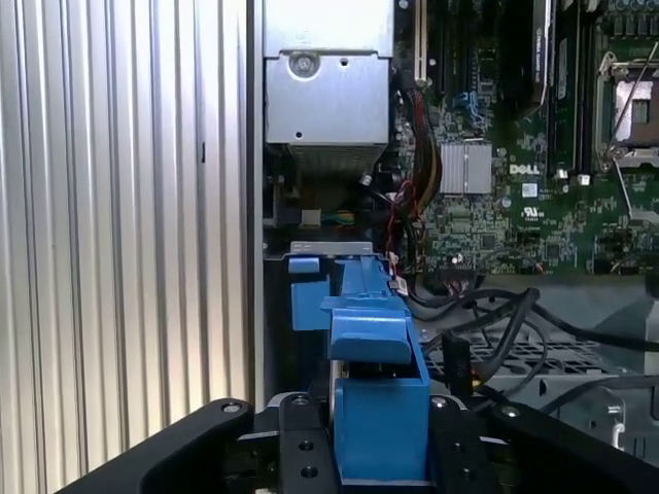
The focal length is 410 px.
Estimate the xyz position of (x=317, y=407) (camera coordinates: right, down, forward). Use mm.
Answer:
(-3, 43, 113)

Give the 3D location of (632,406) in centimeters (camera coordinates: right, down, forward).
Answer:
(21.4, 10.8, 28.4)

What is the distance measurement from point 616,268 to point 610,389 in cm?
15.6

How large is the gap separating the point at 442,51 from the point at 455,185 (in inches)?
4.48

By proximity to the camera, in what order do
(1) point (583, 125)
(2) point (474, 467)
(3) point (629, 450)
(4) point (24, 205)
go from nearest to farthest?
(2) point (474, 467) → (3) point (629, 450) → (1) point (583, 125) → (4) point (24, 205)

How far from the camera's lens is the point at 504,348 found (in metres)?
0.178

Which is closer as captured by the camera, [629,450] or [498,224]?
[629,450]

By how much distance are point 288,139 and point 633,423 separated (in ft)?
1.000

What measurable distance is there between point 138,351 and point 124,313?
37 millimetres

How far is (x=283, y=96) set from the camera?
8.09 inches

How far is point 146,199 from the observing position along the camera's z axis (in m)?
0.368

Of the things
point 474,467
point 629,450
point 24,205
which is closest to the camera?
point 474,467

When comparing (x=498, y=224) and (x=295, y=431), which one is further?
(x=498, y=224)

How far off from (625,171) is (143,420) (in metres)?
0.490

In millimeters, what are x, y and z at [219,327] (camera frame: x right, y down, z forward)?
(-100, 69, 375)

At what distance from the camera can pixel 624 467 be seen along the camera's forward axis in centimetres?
8.3

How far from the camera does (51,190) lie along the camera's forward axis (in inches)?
14.31

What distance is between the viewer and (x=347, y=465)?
10.1 cm

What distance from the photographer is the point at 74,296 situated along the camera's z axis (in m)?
0.371

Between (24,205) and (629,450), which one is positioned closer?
(629,450)

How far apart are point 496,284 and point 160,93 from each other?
1.146 ft

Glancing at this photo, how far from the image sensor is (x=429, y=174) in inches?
11.26

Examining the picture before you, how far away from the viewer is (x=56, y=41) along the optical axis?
35.8cm
